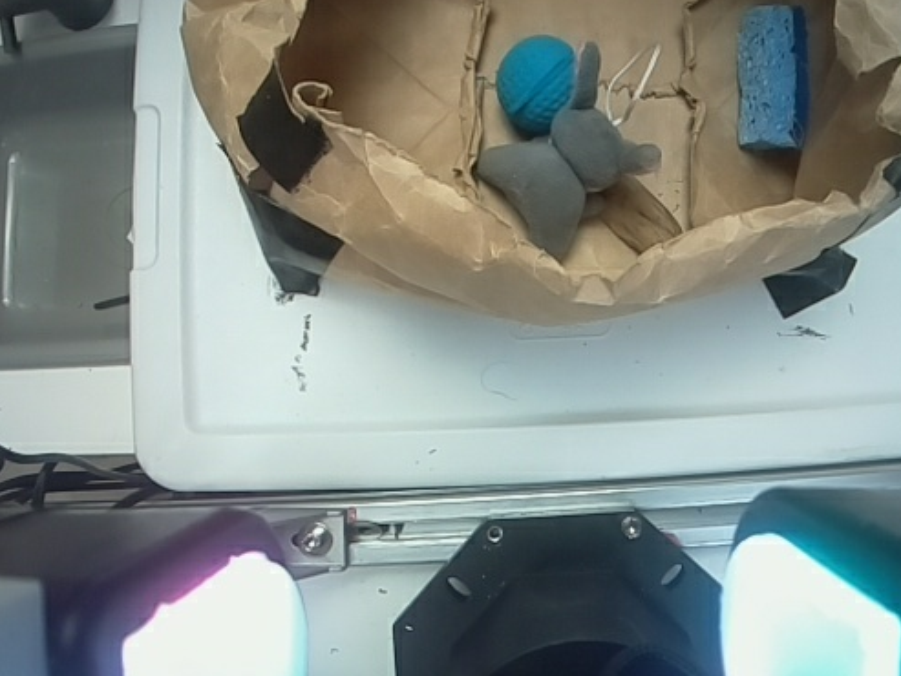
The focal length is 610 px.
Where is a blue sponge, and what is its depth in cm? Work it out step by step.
Pixel: (772, 33)
Opposite edges: (739, 77), (806, 77)
Span in the image = 806 − 739 = 67 px
Real span ≈ 3.1 cm
Distance from the camera = focal length × real span ÷ span in the image = 610 × 3.1 ÷ 67 = 28.2 cm
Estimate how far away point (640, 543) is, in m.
0.26
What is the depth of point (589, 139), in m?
0.25
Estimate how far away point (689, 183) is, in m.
0.29
